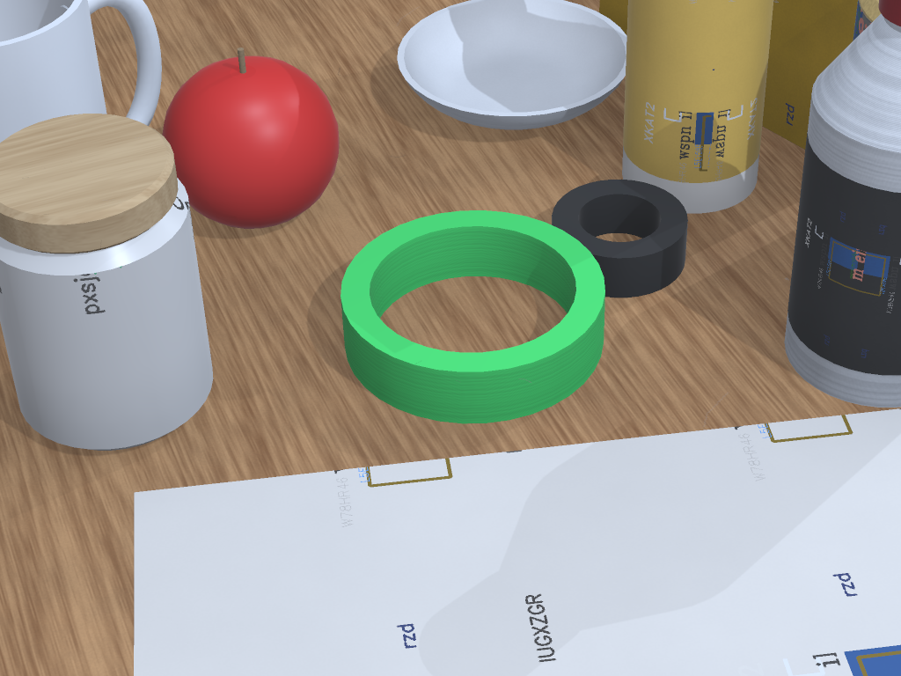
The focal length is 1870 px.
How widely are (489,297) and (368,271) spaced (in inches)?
2.08

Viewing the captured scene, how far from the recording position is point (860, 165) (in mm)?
608

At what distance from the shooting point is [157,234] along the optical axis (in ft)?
2.011

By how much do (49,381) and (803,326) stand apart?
264 mm

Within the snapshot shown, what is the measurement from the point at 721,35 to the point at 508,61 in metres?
0.160

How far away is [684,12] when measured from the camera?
2.305 feet

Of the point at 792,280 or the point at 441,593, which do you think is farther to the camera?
the point at 792,280

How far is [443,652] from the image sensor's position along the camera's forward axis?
581 mm

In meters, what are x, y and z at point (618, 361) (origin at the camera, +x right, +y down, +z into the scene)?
(0.062, 0.009, 0.688)

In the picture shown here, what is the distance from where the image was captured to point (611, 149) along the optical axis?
79.7cm

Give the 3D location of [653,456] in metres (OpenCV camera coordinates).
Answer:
(0.070, 0.041, 0.648)

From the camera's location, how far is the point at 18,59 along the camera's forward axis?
0.662 metres

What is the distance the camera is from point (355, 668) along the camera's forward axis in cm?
57.7

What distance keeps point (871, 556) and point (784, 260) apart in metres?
0.162

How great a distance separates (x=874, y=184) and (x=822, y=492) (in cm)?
10.5

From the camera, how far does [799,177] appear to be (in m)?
0.777

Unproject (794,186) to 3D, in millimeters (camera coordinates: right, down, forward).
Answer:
(142, -63, 772)

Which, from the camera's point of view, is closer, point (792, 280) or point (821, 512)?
point (821, 512)

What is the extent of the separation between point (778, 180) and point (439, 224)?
0.154 m

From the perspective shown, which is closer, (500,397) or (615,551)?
(615,551)

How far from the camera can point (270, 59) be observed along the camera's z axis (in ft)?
2.437
